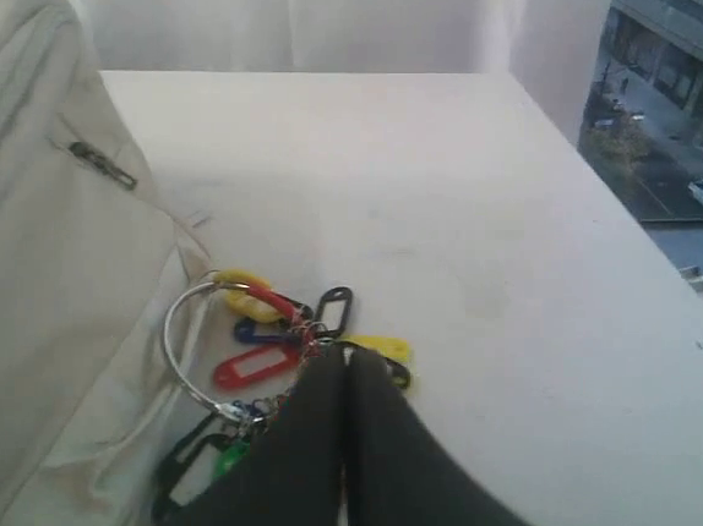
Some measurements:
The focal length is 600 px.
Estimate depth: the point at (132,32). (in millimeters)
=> 738 mm.
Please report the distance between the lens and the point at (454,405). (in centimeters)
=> 33.1 cm.
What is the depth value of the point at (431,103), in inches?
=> 25.9 in.
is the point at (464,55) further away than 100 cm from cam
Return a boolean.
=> False
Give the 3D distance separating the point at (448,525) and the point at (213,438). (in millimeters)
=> 257 mm.
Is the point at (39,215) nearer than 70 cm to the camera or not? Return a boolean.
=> True
